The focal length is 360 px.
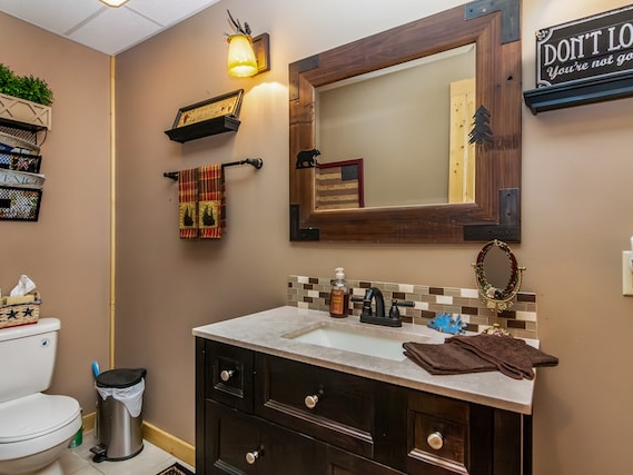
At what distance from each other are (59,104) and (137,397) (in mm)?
1876

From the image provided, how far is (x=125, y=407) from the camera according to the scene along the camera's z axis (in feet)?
6.85

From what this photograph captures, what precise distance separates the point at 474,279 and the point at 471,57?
76 cm

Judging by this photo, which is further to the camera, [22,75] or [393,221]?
[22,75]

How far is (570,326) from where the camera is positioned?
1.08m

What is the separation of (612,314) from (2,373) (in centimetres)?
260

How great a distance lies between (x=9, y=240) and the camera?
208 cm

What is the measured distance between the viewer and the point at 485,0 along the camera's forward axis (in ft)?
3.94

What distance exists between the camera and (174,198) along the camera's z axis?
2.18 meters

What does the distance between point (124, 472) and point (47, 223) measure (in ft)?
4.97

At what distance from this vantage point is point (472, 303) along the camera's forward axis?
1.22 metres

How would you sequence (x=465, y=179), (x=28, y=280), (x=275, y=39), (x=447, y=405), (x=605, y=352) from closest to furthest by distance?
(x=447, y=405), (x=605, y=352), (x=465, y=179), (x=275, y=39), (x=28, y=280)

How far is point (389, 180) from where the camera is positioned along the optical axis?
1439 millimetres

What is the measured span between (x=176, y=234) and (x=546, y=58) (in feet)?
6.37

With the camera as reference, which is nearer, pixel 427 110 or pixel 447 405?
pixel 447 405

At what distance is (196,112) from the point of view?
6.65 feet

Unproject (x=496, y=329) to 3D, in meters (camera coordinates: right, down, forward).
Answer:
(0.57, 0.29, 1.15)

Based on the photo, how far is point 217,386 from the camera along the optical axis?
1.23m

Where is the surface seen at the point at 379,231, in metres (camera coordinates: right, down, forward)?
(0.25, -0.02, 1.42)

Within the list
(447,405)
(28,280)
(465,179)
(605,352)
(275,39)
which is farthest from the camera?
(28,280)

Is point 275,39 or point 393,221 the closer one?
point 393,221

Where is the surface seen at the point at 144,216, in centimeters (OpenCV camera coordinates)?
(-111, -14, 235)

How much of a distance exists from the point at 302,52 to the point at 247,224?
0.85 m
